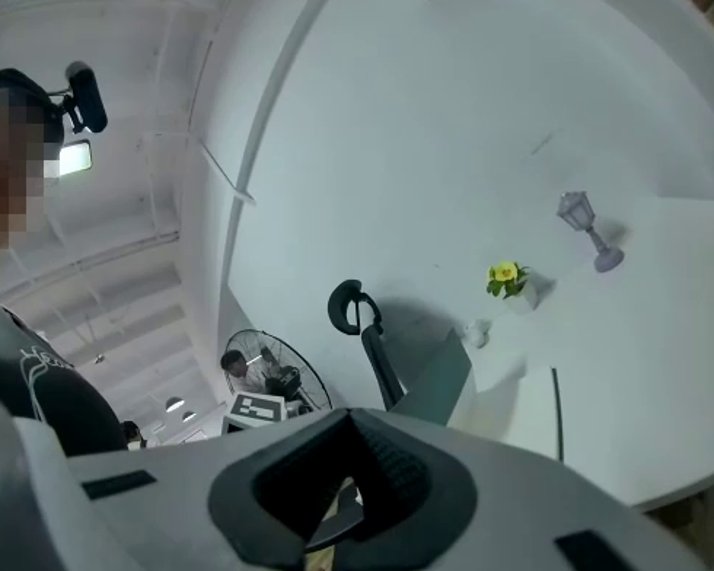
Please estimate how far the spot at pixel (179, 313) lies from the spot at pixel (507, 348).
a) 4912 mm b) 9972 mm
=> a) 4912 mm
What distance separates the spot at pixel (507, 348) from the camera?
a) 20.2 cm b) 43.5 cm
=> b) 43.5 cm
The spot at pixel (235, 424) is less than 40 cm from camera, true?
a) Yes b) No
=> a) Yes
